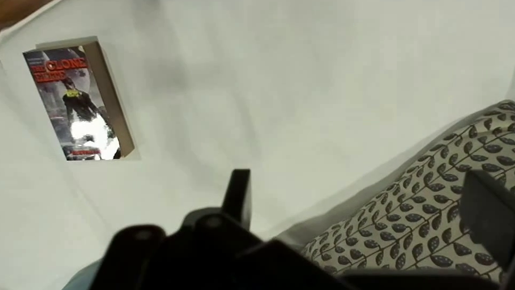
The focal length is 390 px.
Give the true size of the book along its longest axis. It comes to about 6.9 inches.
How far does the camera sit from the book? The depth is 21.1 inches.
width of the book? About 4.1 inches across.
